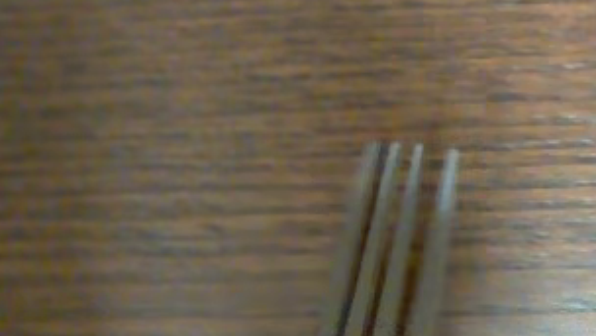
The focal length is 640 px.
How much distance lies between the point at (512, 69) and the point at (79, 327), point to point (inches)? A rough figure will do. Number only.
3
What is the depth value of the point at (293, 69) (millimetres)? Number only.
98
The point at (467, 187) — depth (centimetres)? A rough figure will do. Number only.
10
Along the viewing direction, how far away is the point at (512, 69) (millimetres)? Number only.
93
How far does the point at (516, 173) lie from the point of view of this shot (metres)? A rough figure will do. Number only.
0.09
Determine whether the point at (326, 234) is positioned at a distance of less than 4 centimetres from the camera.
No
